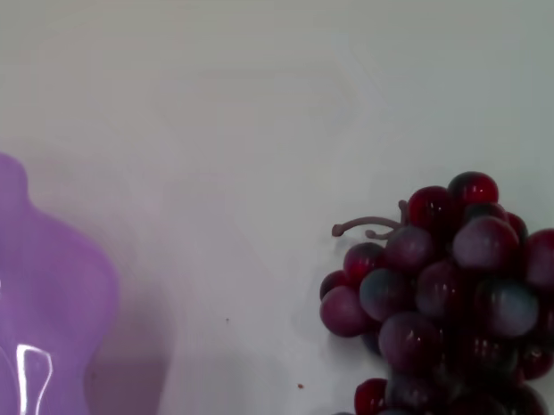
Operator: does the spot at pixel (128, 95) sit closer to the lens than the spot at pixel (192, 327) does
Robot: no
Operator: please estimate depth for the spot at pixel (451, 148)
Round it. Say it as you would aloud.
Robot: twenty-six centimetres
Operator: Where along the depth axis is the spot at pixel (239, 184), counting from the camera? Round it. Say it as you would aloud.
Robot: twenty-seven centimetres
